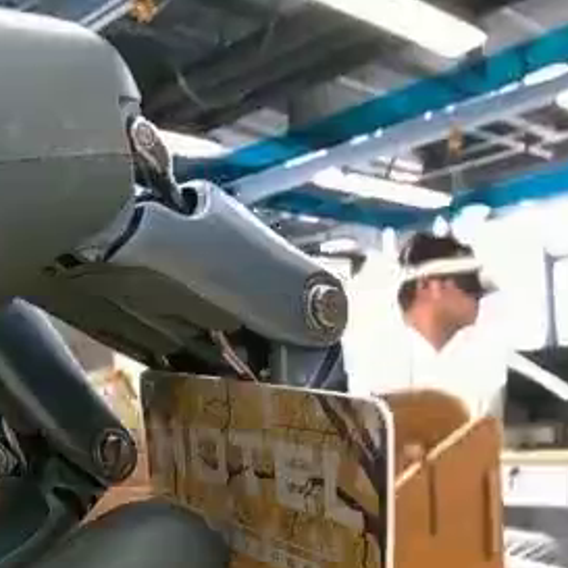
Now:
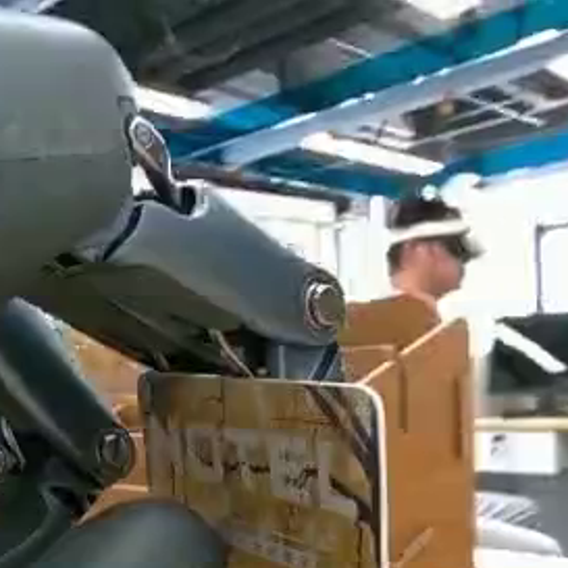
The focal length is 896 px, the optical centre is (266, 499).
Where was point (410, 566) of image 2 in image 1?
out of view
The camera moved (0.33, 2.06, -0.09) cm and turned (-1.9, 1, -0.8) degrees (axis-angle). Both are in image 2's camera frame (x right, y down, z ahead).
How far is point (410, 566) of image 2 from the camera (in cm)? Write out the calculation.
Same point in image 1: out of view, so can't triangulate
Depth by eye ≈ 25.4 cm
